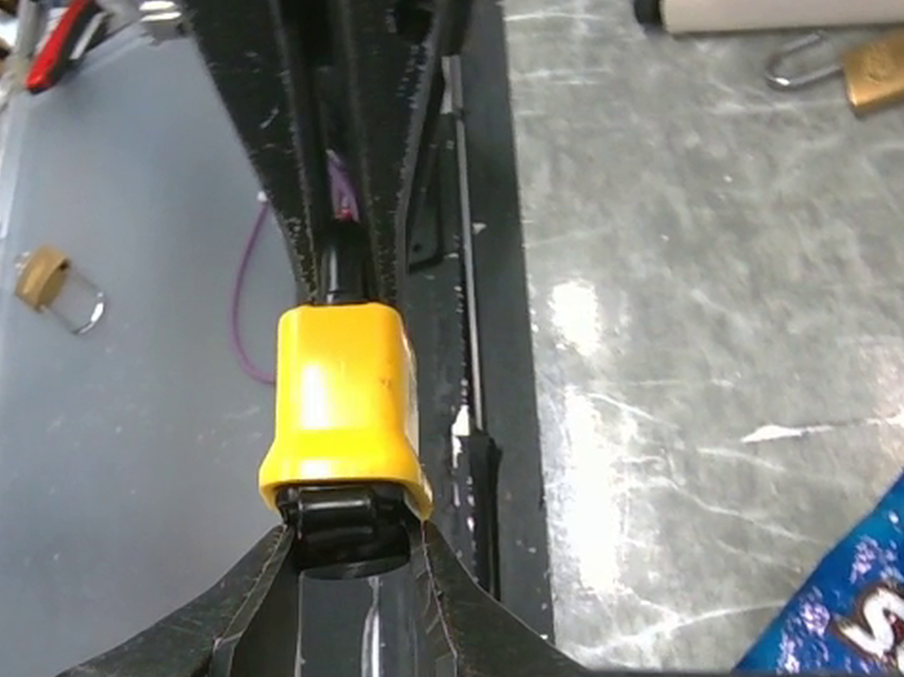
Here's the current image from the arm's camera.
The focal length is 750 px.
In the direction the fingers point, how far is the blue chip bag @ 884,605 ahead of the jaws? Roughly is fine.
about 0.06 meters

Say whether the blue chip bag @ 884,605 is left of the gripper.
no

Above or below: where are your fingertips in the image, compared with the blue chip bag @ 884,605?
above

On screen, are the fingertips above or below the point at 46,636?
above

